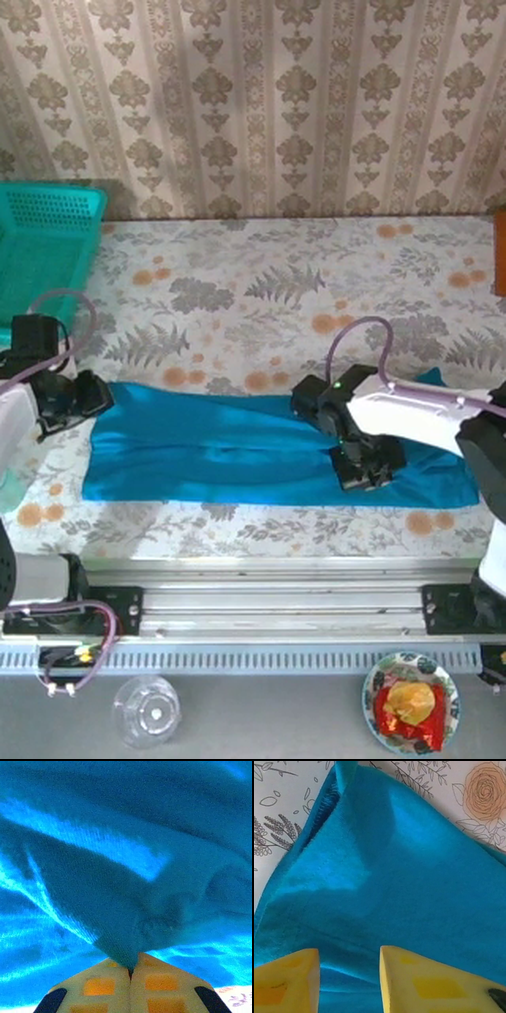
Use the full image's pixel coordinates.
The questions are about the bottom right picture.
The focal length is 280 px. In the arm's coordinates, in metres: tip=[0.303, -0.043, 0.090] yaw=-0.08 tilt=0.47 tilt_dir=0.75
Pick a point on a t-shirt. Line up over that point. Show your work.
T-shirt: at (400, 872)
Going straight down, the gripper lands at: (312, 911)
Error right in the image ≈ 0.054 m
Error up in the image ≈ 0.016 m
Image right, in the arm's axes = (cos(yaw), sin(yaw)) = (cos(-0.08), sin(-0.08)) = (0.997, -0.080)
Image up, in the arm's axes = (-sin(yaw), cos(yaw)) = (0.080, 0.997)
Move = error right · image right + error up · image up = 0.054 · (0.997, -0.080) + 0.016 · (0.080, 0.997) = (0.055, 0.012) m
Goal = tip + move = (0.303, -0.043) + (0.055, 0.012) = (0.358, -0.031) m
Distance to move = √(0.055² + 0.012²) = 0.056 m
Lined up already (within 0.02 m)? 0.056 ≥ 0.02, so no
